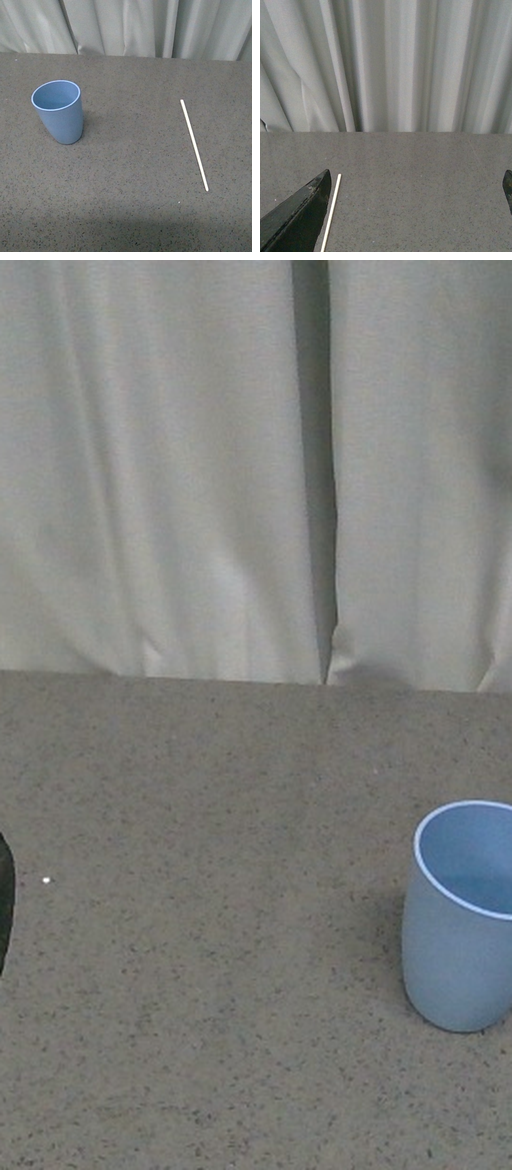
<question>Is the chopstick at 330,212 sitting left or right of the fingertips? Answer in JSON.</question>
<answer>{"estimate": "left"}</answer>
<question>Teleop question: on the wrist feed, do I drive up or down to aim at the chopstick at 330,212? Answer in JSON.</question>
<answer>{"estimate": "down"}</answer>
